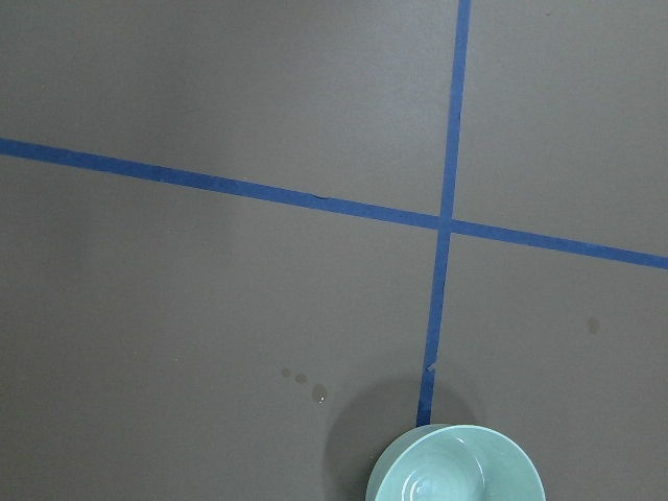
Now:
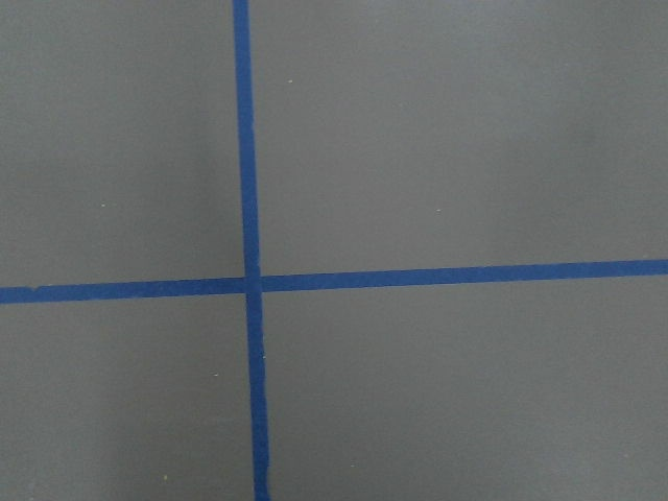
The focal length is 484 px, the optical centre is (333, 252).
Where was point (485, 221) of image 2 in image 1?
[57, 104]
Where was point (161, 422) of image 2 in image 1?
out of view
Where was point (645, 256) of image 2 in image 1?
[212, 172]
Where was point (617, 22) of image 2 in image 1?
out of view
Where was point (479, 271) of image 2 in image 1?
[38, 150]
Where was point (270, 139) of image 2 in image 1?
out of view
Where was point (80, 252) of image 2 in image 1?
out of view
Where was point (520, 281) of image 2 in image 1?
[79, 168]
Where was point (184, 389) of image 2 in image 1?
out of view
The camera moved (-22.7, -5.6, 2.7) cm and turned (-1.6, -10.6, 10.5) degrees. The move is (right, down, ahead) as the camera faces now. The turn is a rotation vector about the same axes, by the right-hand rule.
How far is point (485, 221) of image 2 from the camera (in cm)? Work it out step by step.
In image 1: (57, 104)
Lens distortion: small
With the camera's turn undone = (57, 104) rotated by (1.6, 10.6, -10.5) degrees = (143, 144)
Disparity in x = 143 - 485 = -342 px
Pixels from centre = 143 - 333 = -190 px
Depth = (focal length * move right - pixels from centre * move ahead) / disparity = (484 * (-22.7) - (-190) * 2.7) / (-342) = (-10986.8 - (-513)) / (-342) = -10473.8 / (-342) = 30.6 cm
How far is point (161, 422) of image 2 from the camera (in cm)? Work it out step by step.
In image 1: out of view, so can't triangulate
Estimated depth: about 29.6 cm
